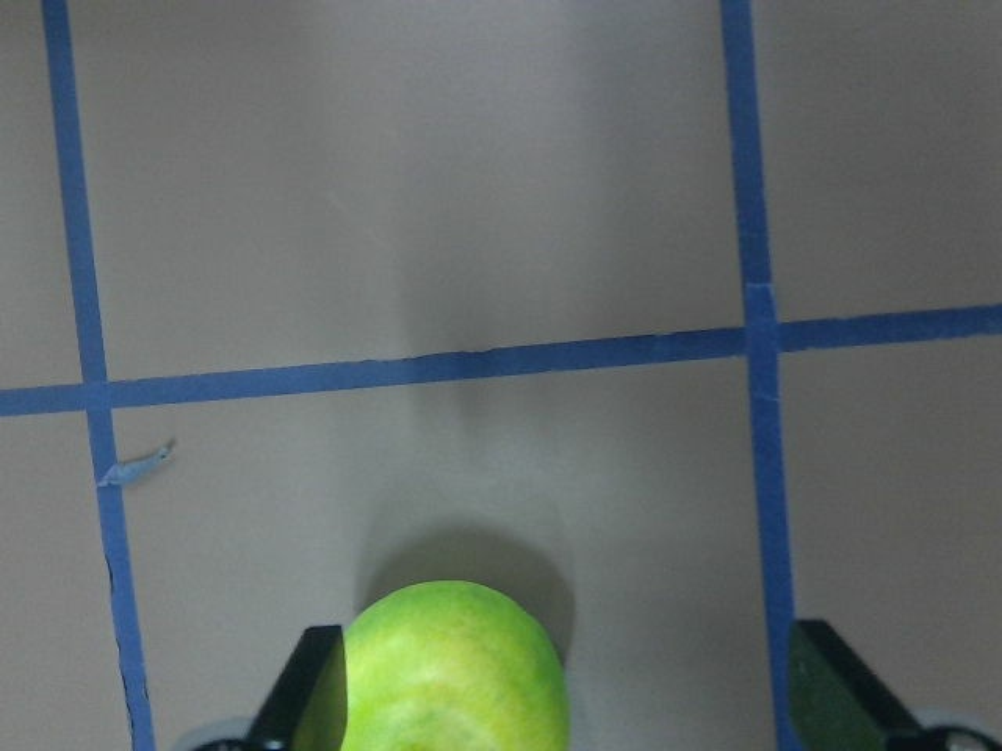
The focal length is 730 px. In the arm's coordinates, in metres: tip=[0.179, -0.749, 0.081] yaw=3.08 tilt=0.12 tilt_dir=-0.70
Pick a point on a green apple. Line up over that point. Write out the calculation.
Green apple: pixel (454, 668)
Spot straight below the gripper: (568, 530)
Error right in the picture: about -0.030 m
Error up in the picture: about -0.023 m
Picture right, in the arm's axes = (cos(yaw), sin(yaw)) = (cos(3.08), sin(3.08)) = (-0.998, 0.062)
Picture up, in the arm's axes = (-sin(yaw), cos(yaw)) = (-0.062, -0.998)
Move = error right * picture right + error up * picture up = -0.030 * (-0.998, 0.062) + (-0.023) * (-0.062, -0.998) = (0.031, 0.021) m
Goal = tip + move = (0.179, -0.749) + (0.031, 0.021) = (0.210, -0.728) m
Distance to move = sqrt(0.031^2 + 0.021^2) = 0.037 m
Lined up already (within 0.02 m)? 0.037 >= 0.02, so no
